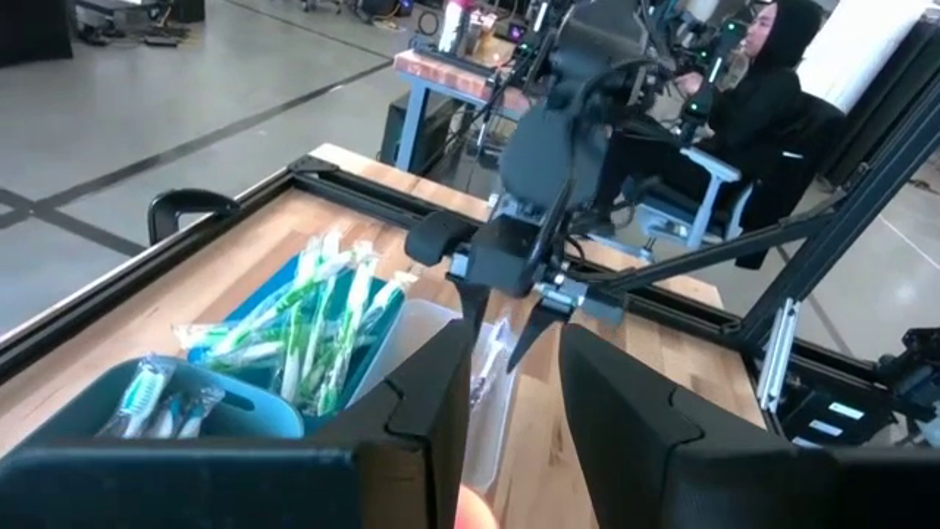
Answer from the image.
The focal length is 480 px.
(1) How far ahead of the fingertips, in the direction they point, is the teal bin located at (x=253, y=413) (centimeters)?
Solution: roughly 20.3 cm
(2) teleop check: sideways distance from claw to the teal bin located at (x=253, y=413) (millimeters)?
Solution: 178 mm left
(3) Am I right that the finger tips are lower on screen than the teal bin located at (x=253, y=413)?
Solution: no
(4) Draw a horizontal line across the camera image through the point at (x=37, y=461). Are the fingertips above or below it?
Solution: above
